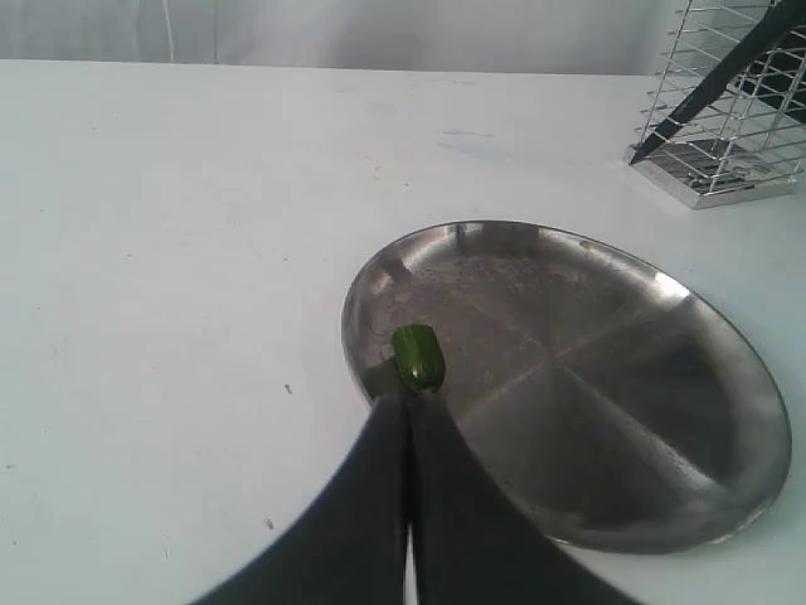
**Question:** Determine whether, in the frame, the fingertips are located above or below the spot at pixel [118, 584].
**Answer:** above

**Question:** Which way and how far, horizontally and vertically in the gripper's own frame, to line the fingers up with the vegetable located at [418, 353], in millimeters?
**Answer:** 7 mm right and 83 mm down

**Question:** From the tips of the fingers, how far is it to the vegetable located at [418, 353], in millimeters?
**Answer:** 211 mm

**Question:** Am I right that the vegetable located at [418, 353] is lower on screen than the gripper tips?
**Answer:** no

